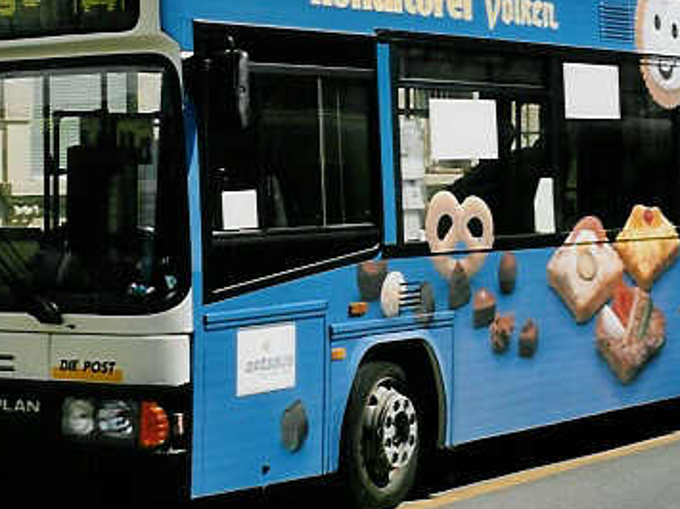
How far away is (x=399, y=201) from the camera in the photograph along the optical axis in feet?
29.6

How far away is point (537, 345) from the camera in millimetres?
10191

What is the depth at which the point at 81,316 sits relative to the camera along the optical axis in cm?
767

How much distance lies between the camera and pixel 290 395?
27.2ft

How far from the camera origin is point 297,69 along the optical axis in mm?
8356

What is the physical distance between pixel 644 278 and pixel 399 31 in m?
2.93

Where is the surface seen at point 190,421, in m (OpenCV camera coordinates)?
(-0.63, 0.71, 7.67)

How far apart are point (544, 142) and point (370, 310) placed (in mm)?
1877

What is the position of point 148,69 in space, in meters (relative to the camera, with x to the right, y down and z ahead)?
(-0.81, -0.78, 7.66)

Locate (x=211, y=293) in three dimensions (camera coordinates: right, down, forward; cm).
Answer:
(-55, 17, 778)

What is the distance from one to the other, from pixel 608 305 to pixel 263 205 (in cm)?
335

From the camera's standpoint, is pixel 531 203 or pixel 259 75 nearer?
pixel 259 75

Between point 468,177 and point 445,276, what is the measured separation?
567 mm

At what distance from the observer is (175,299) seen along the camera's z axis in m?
7.60

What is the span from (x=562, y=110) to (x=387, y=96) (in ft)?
5.56

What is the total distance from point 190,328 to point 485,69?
9.10ft

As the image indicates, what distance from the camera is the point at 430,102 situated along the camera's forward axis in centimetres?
926

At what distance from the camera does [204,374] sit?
7751 millimetres

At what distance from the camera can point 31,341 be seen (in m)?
7.75
